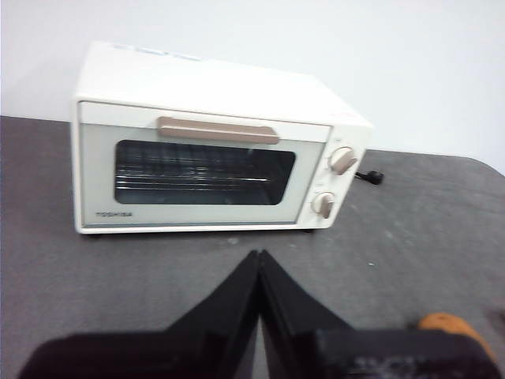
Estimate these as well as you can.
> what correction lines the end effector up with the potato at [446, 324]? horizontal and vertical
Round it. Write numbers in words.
Twenty-two centimetres to the right; twenty-two centimetres down
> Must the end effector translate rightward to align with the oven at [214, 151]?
No
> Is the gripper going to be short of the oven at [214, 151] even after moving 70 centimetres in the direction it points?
No
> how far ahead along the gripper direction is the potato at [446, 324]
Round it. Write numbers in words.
Twenty-three centimetres
